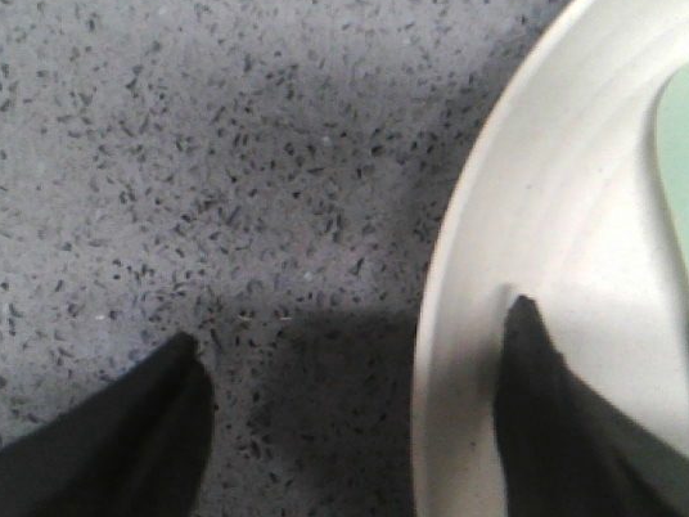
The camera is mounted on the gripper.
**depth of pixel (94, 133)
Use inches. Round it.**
6 inches.

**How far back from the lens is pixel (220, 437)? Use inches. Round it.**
5 inches.

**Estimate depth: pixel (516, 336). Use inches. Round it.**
4 inches.

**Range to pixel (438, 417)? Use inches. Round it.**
5 inches.

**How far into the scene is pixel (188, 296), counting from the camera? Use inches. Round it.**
6 inches.

